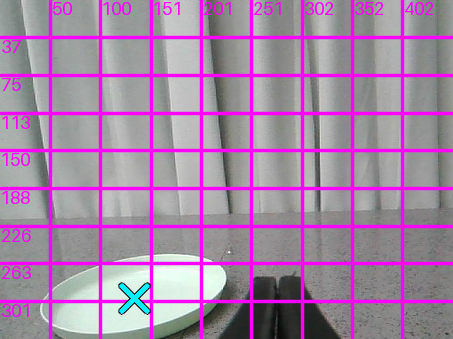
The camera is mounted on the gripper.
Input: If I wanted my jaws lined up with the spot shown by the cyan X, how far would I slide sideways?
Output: left: 0.145 m
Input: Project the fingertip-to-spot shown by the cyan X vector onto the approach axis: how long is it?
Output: 0.288 m
